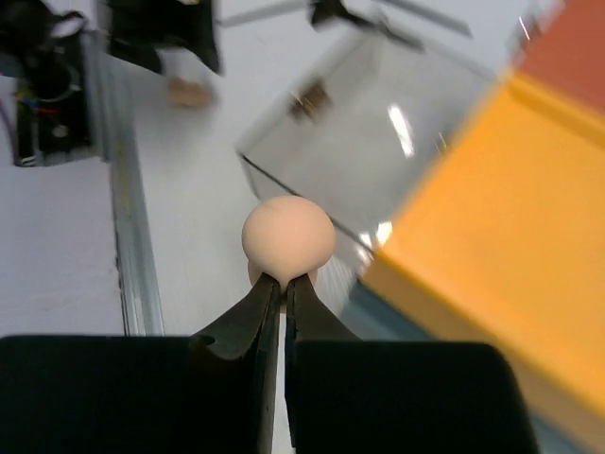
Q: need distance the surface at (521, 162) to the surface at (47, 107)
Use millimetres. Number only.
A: 583
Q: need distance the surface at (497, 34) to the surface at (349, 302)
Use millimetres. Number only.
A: 492
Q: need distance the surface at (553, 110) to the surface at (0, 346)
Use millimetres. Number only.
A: 287
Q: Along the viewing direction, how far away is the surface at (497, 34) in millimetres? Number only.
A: 560
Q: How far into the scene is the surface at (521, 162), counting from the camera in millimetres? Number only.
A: 221
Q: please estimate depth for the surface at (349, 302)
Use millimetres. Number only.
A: 360
